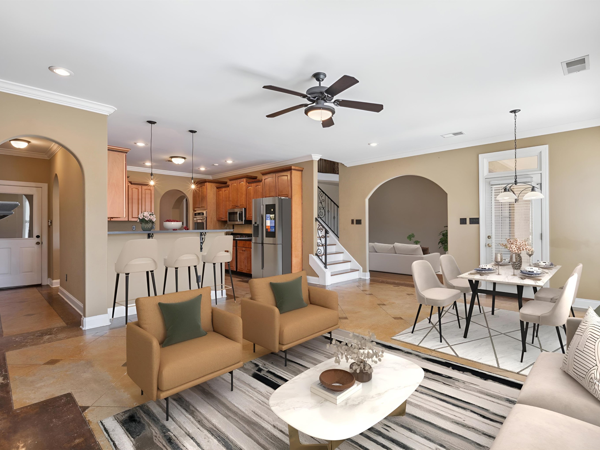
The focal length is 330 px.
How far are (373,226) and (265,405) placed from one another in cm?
1005

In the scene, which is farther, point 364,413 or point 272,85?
point 272,85

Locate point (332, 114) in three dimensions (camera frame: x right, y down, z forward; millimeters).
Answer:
(339, -1153, 3401)

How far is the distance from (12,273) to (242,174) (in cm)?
532

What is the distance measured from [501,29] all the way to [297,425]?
316 cm

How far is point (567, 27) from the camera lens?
2.48 m

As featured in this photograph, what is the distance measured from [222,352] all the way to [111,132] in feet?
15.1

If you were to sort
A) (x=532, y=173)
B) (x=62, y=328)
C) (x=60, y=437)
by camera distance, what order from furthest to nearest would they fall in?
(x=532, y=173) → (x=62, y=328) → (x=60, y=437)

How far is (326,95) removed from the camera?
327 centimetres

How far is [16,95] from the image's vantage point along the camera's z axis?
3.74 m

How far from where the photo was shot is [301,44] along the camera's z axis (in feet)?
9.13

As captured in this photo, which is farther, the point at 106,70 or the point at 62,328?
the point at 62,328

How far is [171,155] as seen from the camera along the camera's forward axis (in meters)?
7.33

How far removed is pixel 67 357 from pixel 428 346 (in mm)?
3766

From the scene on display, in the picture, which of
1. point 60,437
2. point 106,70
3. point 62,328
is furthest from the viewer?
point 62,328

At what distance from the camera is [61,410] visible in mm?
2474

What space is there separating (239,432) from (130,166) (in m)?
8.14

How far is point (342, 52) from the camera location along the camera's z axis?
2891mm

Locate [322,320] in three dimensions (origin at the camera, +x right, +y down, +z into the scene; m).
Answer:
(0.24, 1.01, 3.45)

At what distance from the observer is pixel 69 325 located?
14.4ft

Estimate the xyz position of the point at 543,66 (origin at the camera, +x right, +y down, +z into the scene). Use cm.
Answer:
(238, -154, 309)

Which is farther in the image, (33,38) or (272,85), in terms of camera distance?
(272,85)

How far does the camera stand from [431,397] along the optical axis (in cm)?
251
